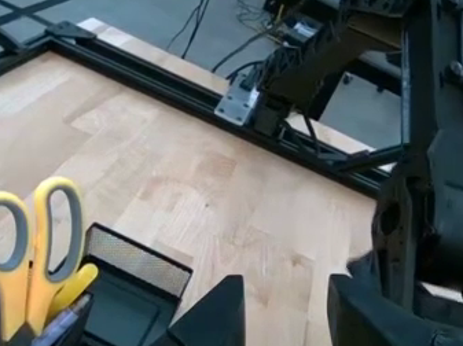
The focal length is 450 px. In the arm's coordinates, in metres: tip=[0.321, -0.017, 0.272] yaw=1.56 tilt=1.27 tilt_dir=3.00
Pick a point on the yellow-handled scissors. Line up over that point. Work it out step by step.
Yellow-handled scissors: pixel (28, 284)
Spot straight below the gripper: below the picture
Error right in the picture ≈ -0.084 m
Error up in the picture ≈ 0.105 m
Picture right, in the arm's axes = (cos(yaw), sin(yaw)) = (cos(1.56), sin(1.56)) = (0.011, 1.000)
Picture up, in the arm's axes = (-sin(yaw), cos(yaw)) = (-1.000, 0.011)
Move = error right × picture right + error up × picture up = -0.084 × (0.011, 1.000) + 0.105 × (-1.000, 0.011) = (-0.106, -0.083) m
New position = tip + move = (0.321, -0.017) + (-0.106, -0.083) = (0.215, -0.100) m
Length of the move = √((-0.106)² + (-0.083)²) = 0.135 m
Already lined up (within 0.02 m)? 0.135 ≥ 0.02, so no
